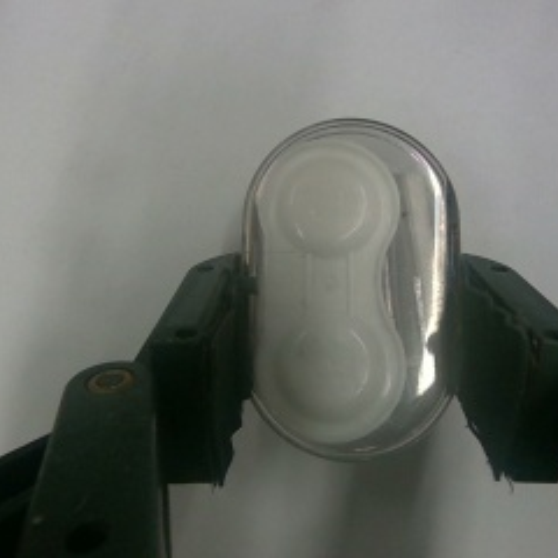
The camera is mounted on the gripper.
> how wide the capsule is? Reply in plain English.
The capsule is approximately 3.3 cm in width.
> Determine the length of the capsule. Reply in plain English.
The length of the capsule is about 5.5 cm.
